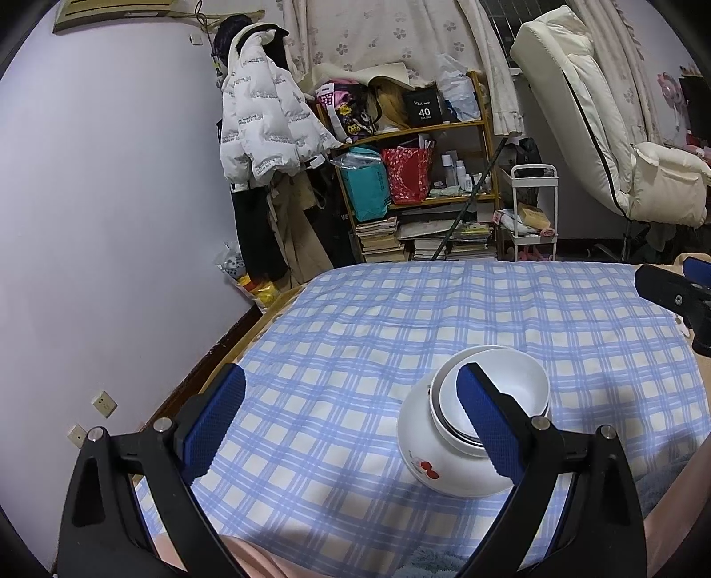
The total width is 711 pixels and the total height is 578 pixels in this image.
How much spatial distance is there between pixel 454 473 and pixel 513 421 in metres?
0.236

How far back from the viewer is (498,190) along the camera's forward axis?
3.329 ft

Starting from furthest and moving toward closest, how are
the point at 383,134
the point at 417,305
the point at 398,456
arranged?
the point at 383,134 > the point at 417,305 > the point at 398,456

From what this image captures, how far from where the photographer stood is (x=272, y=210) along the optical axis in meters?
1.125

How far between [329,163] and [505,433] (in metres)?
1.190

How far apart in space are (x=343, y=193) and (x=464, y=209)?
1.750ft

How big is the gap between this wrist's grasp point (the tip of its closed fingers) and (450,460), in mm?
226

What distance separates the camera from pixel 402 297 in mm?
552

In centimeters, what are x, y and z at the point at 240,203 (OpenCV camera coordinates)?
(-48.8, -37.8, 109.0)

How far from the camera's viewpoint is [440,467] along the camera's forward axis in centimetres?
24.5

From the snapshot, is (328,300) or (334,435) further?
(328,300)

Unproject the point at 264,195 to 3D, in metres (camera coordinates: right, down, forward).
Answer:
(-0.377, -0.405, 1.094)

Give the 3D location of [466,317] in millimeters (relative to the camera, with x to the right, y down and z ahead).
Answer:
(196, 48, 439)

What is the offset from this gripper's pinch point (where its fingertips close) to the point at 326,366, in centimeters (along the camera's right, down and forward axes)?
(-4.2, 9.1, 30.6)

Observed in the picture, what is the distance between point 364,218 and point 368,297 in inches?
27.37

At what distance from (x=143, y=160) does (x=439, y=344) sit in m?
1.307

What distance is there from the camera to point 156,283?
0.957m

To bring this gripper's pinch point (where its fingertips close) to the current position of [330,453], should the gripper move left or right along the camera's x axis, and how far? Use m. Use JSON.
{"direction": "left", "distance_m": 0.026}

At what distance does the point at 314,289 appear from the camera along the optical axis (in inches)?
27.90

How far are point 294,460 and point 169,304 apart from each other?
1.033 meters

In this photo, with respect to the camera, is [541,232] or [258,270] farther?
[258,270]

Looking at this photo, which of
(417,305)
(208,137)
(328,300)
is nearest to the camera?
(417,305)

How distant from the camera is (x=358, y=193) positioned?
1.121 m

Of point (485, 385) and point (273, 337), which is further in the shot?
point (273, 337)

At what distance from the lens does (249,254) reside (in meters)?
1.171

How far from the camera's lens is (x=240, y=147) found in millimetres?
837

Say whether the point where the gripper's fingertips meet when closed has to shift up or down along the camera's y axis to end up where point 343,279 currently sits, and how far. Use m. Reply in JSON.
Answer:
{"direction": "up", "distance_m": 0.061}
